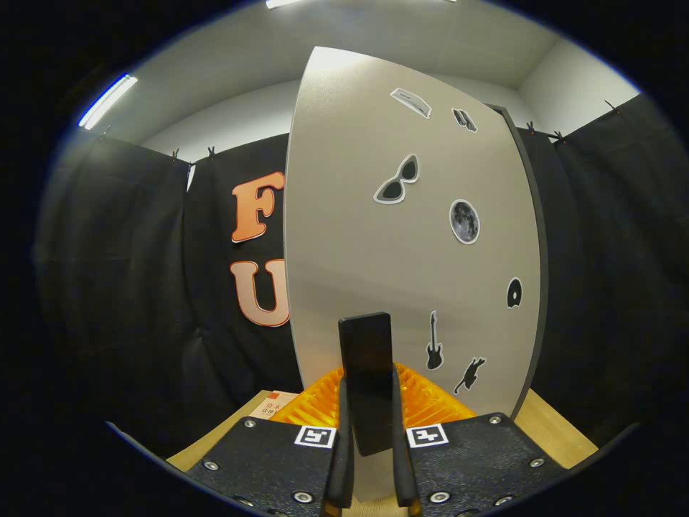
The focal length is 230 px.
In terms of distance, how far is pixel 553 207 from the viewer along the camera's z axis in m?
0.640

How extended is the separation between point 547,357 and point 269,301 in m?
1.137

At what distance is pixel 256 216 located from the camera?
0.856 m

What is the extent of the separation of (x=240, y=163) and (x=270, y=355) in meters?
0.964

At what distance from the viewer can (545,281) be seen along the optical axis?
0.767ft

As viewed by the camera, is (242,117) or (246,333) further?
(242,117)

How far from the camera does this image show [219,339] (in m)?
0.821

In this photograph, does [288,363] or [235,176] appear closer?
[288,363]

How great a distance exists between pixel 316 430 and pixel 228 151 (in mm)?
1310

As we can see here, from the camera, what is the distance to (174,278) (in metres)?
0.818

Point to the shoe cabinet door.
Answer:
(408, 258)

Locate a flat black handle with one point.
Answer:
[364, 351]

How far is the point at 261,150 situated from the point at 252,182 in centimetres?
21.2

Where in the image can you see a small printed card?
[275,407]

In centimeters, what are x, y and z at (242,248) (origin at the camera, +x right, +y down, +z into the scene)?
(-39.1, -4.5, 84.5)

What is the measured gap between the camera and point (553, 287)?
62.8 centimetres

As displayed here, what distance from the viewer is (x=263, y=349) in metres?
0.791

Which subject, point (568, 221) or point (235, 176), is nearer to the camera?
point (568, 221)

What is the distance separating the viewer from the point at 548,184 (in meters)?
0.647

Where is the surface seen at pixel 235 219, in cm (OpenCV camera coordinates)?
(-45.0, -18.5, 87.9)
